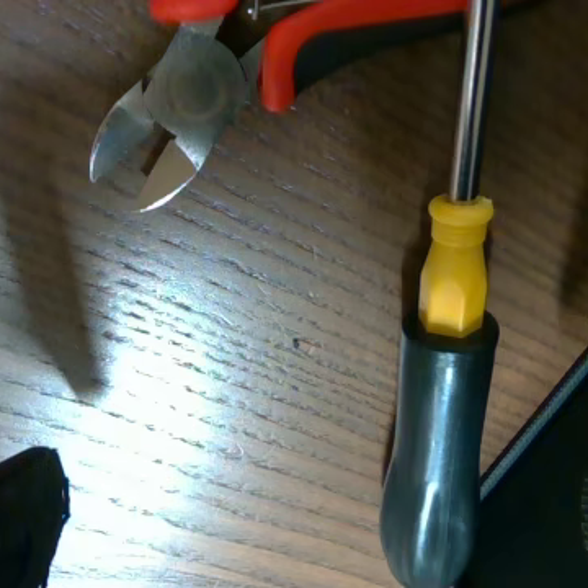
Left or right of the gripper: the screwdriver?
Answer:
right
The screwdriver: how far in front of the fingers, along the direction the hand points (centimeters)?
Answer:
1.2 cm
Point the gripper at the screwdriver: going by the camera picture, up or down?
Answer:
up
